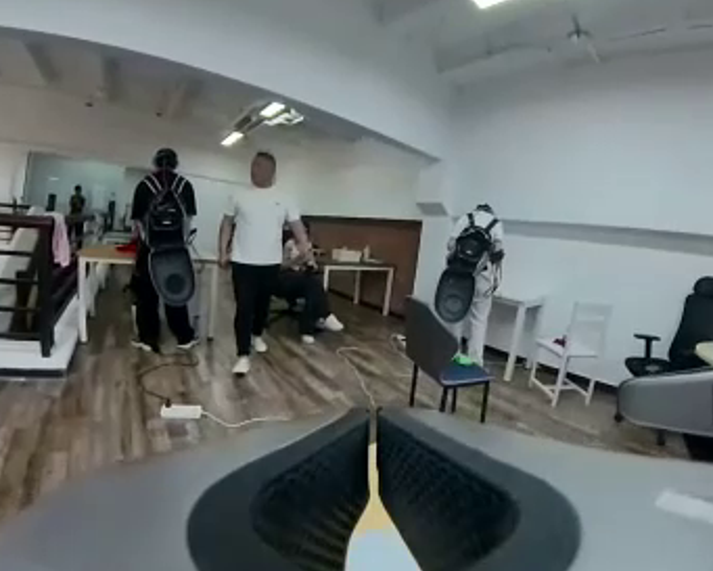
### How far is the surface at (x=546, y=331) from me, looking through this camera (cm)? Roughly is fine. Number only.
289

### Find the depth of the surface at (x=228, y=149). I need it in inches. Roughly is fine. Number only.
248

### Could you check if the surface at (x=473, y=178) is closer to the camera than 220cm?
No.

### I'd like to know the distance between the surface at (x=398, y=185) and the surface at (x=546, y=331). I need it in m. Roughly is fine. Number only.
2.96

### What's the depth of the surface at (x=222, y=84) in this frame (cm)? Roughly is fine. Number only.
212

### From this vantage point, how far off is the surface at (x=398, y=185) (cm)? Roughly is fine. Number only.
462

